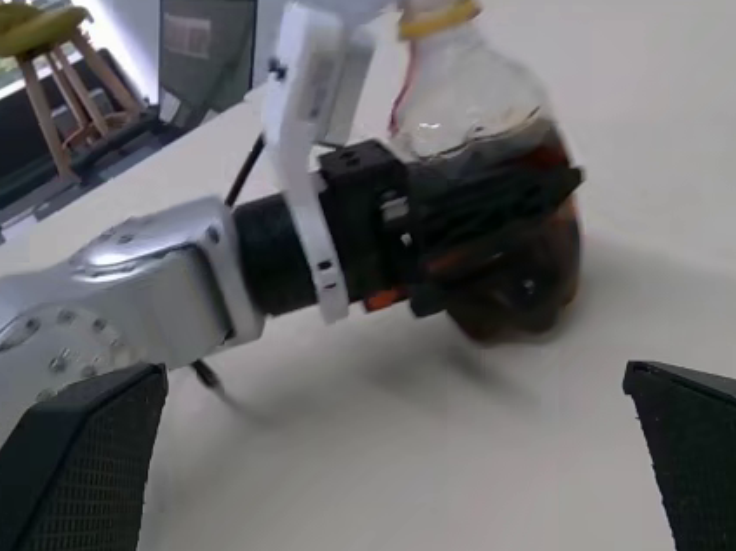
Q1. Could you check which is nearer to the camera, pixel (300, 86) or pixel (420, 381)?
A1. pixel (300, 86)

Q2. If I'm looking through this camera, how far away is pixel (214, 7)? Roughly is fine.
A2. 37 in

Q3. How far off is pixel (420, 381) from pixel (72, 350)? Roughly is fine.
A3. 6 in

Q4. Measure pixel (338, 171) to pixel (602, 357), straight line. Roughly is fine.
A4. 5 in

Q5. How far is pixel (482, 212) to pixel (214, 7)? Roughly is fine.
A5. 31 in

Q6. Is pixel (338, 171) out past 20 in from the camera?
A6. no

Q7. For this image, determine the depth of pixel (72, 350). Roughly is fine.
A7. 9 in

